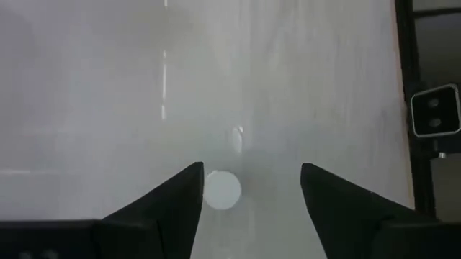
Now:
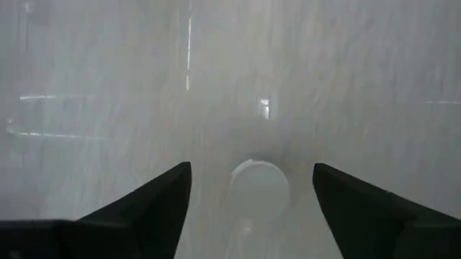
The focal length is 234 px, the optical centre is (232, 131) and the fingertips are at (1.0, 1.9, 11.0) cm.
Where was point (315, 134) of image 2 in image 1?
[270, 153]
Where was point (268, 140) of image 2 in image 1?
[232, 158]
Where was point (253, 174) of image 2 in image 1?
[219, 180]
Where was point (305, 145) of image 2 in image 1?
[259, 162]
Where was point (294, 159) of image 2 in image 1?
[252, 173]
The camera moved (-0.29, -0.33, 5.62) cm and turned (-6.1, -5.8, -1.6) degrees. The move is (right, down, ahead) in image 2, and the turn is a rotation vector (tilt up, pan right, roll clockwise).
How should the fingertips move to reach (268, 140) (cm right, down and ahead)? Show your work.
In image 1: (232, 158)
Lens distortion: small
With the camera's turn undone = (232, 158) rotated by (6.1, 5.8, 1.6) degrees = (255, 133)
Parallax in x = 255 - 268 = -13 px
Pixels from centre = 255 - 232 = 23 px
Depth = (focal length · move right - pixels from centre · move ahead) / parallax = (234 · (-0.29) - 23 · 5.62) / (-13) = (-67.86 - 129.26) / (-13) = -197.12 / (-13) = 15.2 cm
Right of the camera = (x - centre x) · depth / focal length = (268 - 232) · 15.2 / 234 = 2.3 cm
Down from the camera = (y - centre y) · depth / focal length = (140 - 131) · 15.2 / 234 = 0.6 cm
Offset = (right, down, depth) - fingertips = (2.3, 0.6, 15.2) - (1.0, 1.9, 11.0) = (1.3, -1.3, 4.2) cm
Between the fingers? no
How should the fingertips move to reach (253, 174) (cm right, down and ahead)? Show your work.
In image 1: (219, 180)
Lens distortion: small
With the camera's turn undone = (219, 180) rotated by (6.1, 5.8, 1.6) degrees = (242, 154)
Parallax in y = 154 - 174 = -20 px
Pixels from centre = 154 - 131 = 23 px
Depth = (focal length · move down - pixels from centre · move ahead) / parallax = (234 · (-0.33) - 23 · 5.62) / (-20) = (-77.22 - 129.26) / (-20) = -206.48 / (-20) = 10.3 cm
Right of the camera = (x - centre x) · depth / focal length = (253 - 232) · 10.3 / 234 = 0.9 cm
Down from the camera = (y - centre y) · depth / focal length = (174 - 131) · 10.3 / 234 = 1.9 cm
Offset = (right, down, depth) - fingertips = (0.9, 1.9, 10.3) - (1.0, 1.9, 11.0) = (-0.1, 0.0, -0.7) cm
Between the fingers? yes
